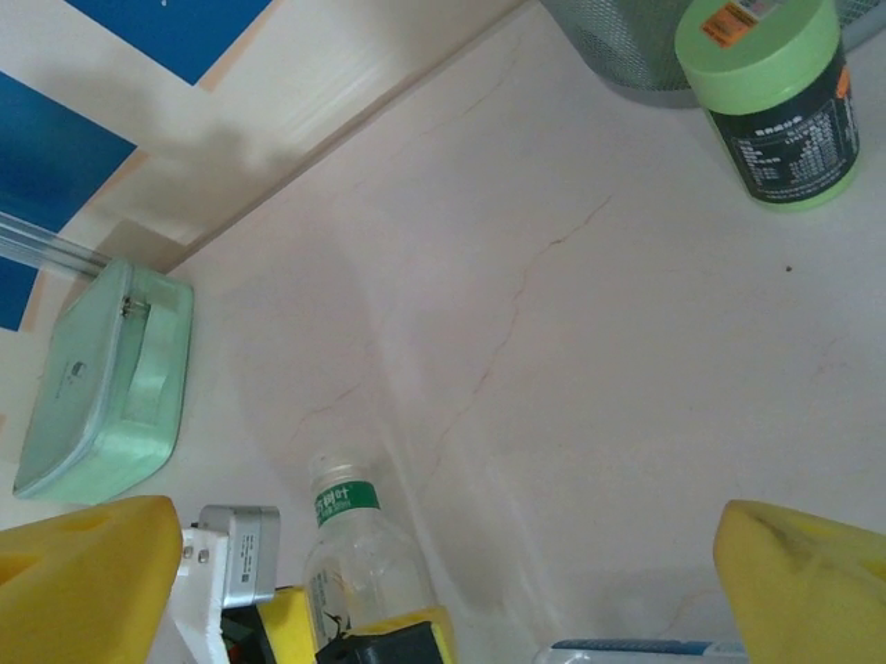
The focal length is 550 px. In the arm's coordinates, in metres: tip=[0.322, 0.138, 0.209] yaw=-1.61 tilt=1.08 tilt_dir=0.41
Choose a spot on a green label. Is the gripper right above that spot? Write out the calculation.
Green label: at (346, 497)
Where the gripper would land: (736, 566)
Gap right in the image ≈ -0.207 m
Gap up in the image ≈ 0.044 m
Image right, in the arm's axes = (cos(yaw), sin(yaw)) = (cos(-1.61), sin(-1.61)) = (-0.039, -0.999)
Image up, in the arm's axes = (-sin(yaw), cos(yaw)) = (0.999, -0.039)
Move = gap right × image right + gap up × image up = -0.207 × (-0.039, -0.999) + 0.044 × (0.999, -0.039) = (0.052, 0.205) m
New position = tip + move = (0.322, 0.138) + (0.052, 0.205) = (0.374, 0.343) m
Distance to move = √(0.052² + 0.205²) = 0.211 m
Lined up (within 0.02 m)? 0.211 ≥ 0.02, so no
